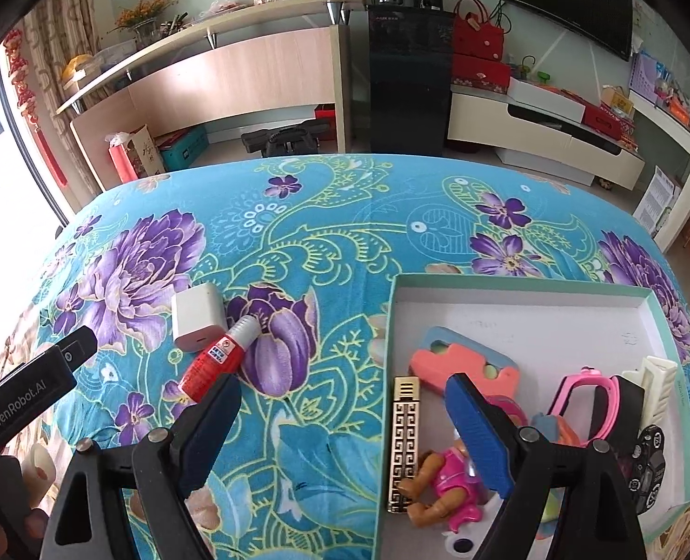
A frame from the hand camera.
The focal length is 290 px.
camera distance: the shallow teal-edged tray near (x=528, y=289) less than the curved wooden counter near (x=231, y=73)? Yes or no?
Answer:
yes
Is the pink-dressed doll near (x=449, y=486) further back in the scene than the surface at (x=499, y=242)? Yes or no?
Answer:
no
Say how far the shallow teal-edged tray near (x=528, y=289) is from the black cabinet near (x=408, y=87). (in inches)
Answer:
42.5 in
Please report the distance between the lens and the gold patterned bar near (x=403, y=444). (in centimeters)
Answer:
13.1 cm
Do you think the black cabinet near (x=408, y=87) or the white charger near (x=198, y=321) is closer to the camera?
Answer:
the white charger
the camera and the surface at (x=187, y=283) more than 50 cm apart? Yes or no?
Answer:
no
